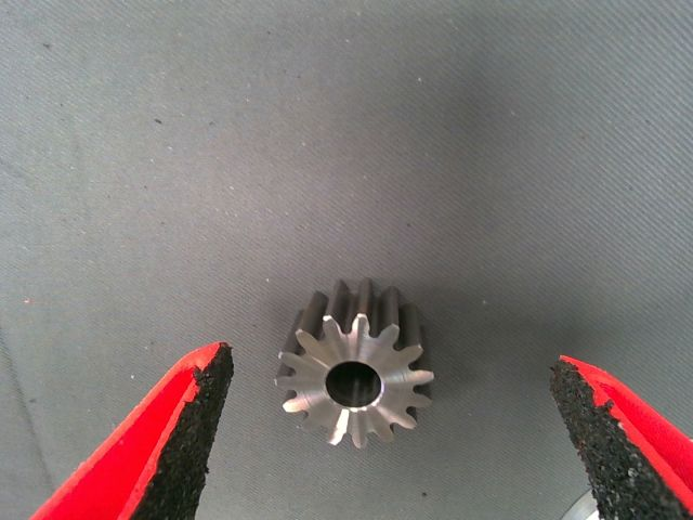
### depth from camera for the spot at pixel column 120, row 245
12.4 centimeters or so.

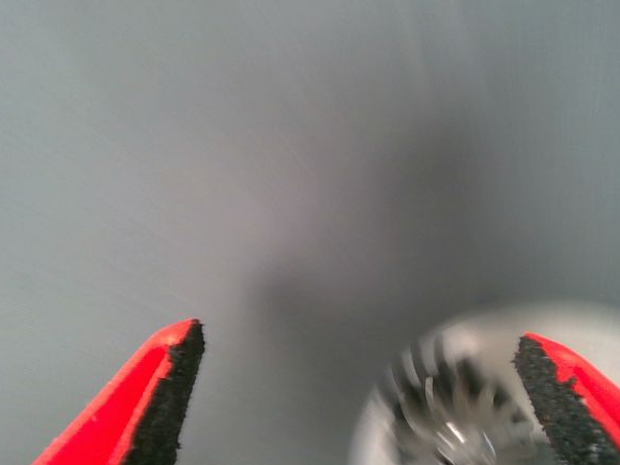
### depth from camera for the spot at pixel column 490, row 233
14.6 centimeters or so.

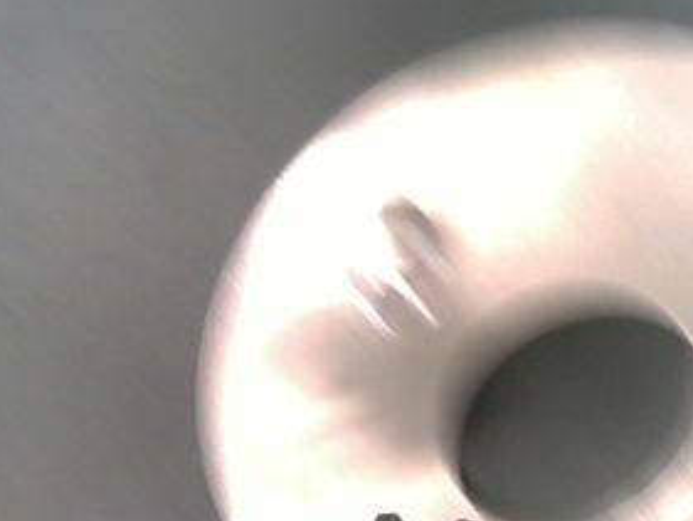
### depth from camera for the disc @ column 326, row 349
16.4 centimeters or so.

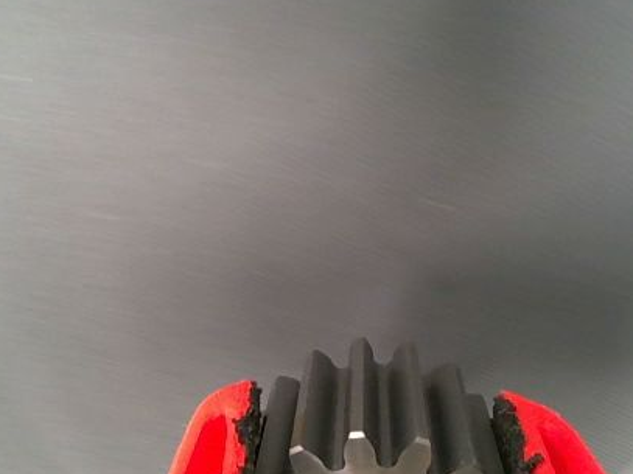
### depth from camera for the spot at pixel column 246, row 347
12.6 centimeters or so.

